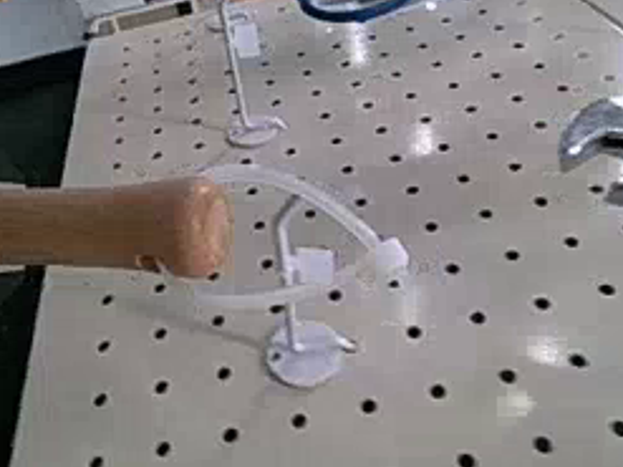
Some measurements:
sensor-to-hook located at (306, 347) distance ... 0.244 m
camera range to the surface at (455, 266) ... 0.273 m
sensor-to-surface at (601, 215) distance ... 0.285 m
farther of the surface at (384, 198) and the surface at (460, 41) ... the surface at (460, 41)
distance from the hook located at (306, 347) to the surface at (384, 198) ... 0.104 m
